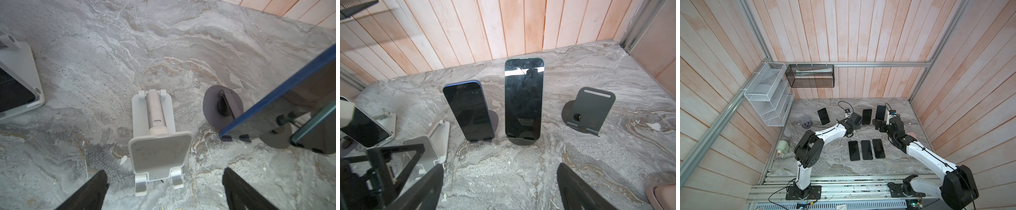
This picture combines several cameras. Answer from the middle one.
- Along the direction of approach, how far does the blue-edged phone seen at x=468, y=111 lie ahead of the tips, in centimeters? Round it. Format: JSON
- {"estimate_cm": 14}
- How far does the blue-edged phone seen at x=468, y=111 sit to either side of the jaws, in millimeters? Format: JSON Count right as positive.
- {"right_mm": -59}
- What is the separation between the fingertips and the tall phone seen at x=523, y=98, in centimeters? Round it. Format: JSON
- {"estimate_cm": 15}
